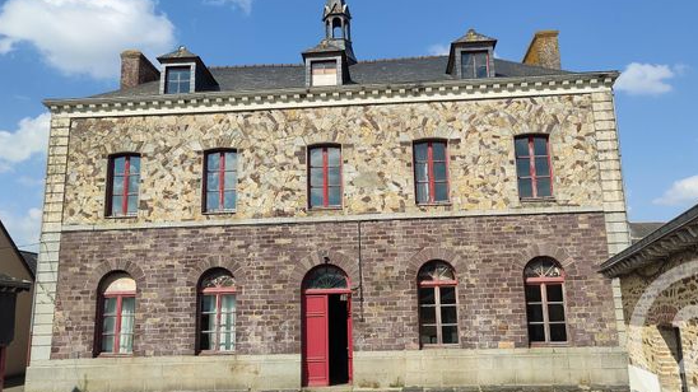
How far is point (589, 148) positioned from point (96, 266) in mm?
12217

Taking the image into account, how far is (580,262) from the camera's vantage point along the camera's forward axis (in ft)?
41.5

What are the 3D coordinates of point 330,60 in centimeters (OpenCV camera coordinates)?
(-48, -355, 1459)

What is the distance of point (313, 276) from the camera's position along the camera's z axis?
13.3 meters

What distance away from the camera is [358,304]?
12.8 metres

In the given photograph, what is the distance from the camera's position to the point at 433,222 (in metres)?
13.1

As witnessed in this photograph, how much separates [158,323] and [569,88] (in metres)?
11.4

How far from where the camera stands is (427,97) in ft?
45.0

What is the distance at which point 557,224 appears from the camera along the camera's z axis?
1287 centimetres

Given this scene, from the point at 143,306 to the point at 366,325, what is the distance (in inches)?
209

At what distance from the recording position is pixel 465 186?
13207 millimetres

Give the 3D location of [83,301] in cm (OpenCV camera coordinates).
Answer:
(-635, 251, 1336)

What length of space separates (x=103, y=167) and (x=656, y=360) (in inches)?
498

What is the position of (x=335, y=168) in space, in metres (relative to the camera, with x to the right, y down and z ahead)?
(-0.33, -0.68, 13.74)

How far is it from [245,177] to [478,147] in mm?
5732

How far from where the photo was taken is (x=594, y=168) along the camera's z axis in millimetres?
13145

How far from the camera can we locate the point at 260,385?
41.2 feet

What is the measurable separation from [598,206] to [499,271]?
280cm
